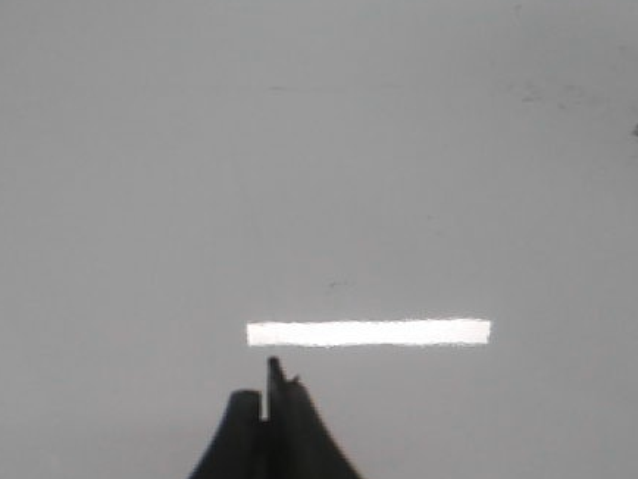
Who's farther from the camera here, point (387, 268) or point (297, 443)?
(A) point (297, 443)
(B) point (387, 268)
(B)
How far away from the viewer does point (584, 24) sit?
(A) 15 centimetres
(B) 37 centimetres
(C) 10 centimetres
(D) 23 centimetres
(B)
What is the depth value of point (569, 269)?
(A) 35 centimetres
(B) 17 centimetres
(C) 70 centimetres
(A)
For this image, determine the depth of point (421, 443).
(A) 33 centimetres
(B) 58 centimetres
(A)
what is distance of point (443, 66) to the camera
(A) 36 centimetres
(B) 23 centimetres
(A)
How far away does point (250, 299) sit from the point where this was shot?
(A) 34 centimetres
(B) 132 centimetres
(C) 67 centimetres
(A)
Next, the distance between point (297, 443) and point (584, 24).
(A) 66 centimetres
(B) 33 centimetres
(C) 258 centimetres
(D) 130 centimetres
(B)
